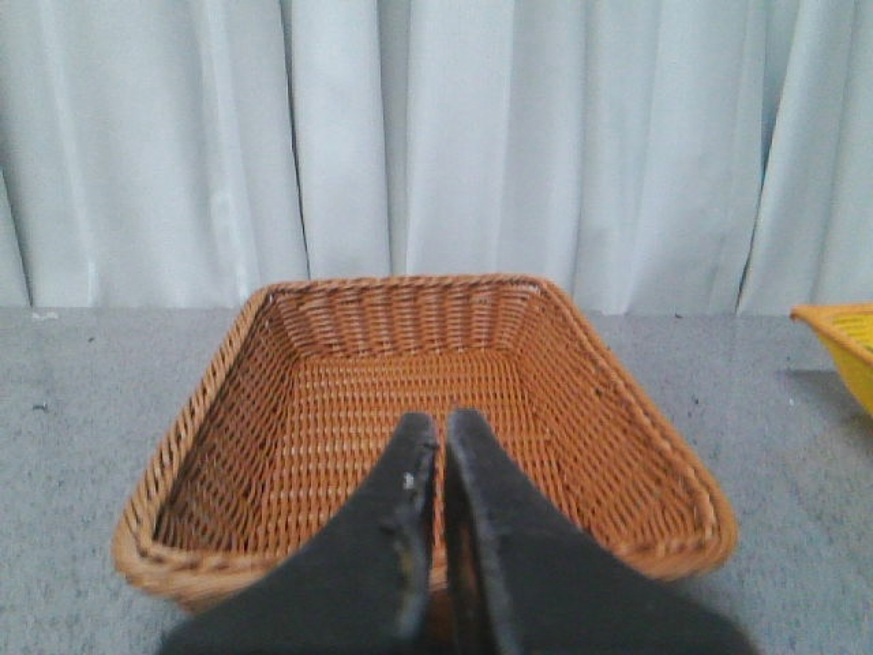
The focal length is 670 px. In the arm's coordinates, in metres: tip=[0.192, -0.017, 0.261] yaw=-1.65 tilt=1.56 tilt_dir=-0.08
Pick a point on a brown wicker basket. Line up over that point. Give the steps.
Brown wicker basket: pixel (314, 375)
Spot straight below the gripper: below the picture
Error right in the picture ~ -0.078 m
Error up in the picture ~ 0.350 m
Picture right, in the arm's axes = (cos(yaw), sin(yaw)) = (cos(-1.65), sin(-1.65)) = (-0.079, -0.997)
Picture up, in the arm's axes = (-sin(yaw), cos(yaw)) = (0.997, -0.079)
Move = error right * picture right + error up * picture up = -0.078 * (-0.079, -0.997) + 0.350 * (0.997, -0.079) = (0.355, 0.050) m
Goal = tip + move = (0.192, -0.017) + (0.355, 0.050) = (0.547, 0.033) m
Length of the move = sqrt(0.355**2 + 0.050**2) = 0.359 m
Already lined up (within 0.02 m)? 0.359 >= 0.02, so no
